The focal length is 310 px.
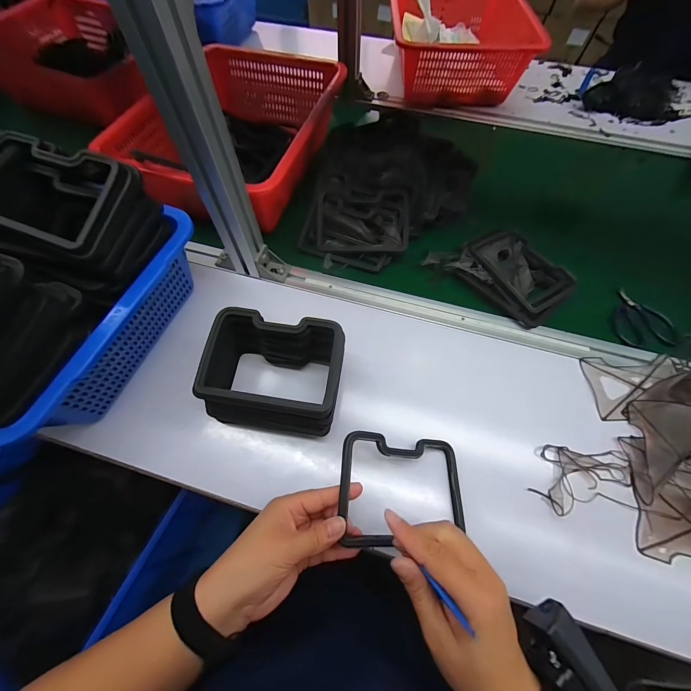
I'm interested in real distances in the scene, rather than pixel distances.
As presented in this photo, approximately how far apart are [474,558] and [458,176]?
557mm

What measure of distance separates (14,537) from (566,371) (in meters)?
1.227

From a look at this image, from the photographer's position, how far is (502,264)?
0.494m

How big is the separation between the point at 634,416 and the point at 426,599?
35.7 cm

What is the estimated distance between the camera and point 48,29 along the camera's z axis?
72.9cm

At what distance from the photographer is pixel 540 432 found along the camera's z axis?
1.368 feet

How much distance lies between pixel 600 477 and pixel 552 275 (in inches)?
11.45

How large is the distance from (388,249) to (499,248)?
18.4 cm

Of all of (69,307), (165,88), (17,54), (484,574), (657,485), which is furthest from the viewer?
(17,54)

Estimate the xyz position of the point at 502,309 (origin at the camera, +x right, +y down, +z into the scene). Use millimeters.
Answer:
(240, -55, 468)

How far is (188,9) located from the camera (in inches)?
9.65

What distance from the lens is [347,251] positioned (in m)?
0.506

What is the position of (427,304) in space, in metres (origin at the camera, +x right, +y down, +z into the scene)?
(0.128, -0.064, 0.481)

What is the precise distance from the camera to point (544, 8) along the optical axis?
1.754m

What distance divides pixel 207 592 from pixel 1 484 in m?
0.878

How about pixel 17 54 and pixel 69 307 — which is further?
pixel 17 54

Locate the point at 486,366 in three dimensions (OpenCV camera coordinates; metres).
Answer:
(0.207, 0.031, 0.451)

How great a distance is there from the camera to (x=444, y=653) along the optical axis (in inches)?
8.63

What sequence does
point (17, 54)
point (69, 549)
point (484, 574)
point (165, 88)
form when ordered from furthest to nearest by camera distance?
point (69, 549) → point (17, 54) → point (165, 88) → point (484, 574)

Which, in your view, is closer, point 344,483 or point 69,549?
point 344,483

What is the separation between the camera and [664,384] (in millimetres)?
384

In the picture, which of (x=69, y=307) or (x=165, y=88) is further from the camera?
(x=69, y=307)

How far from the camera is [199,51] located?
0.266 meters
